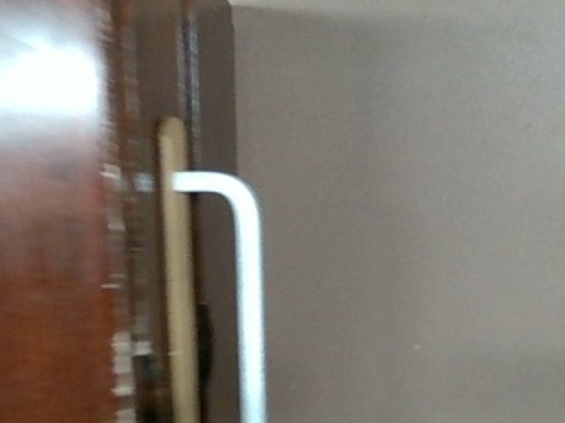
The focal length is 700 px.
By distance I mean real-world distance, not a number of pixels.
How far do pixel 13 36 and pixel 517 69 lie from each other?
28.2cm

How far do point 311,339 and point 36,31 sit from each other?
0.266 m

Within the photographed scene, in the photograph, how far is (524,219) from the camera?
40.1cm

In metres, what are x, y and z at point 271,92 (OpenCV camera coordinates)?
(-0.006, -0.069, 0.414)

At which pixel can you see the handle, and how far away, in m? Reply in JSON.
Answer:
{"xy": [253, 368], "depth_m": 0.262}

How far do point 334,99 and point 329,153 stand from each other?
31 mm

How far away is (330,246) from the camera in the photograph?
16.40 inches

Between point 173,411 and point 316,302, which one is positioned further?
point 316,302

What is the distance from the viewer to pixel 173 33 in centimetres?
27.4

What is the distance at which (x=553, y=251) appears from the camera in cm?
40.0

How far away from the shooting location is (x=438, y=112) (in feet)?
1.320

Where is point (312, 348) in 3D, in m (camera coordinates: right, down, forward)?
(0.019, 0.085, 0.423)

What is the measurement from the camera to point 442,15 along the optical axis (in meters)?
0.398

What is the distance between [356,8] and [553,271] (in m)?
0.190

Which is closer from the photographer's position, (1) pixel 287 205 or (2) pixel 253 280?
(2) pixel 253 280

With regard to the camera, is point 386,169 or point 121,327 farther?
point 386,169

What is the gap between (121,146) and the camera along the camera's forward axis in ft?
0.707

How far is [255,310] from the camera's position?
0.859 ft
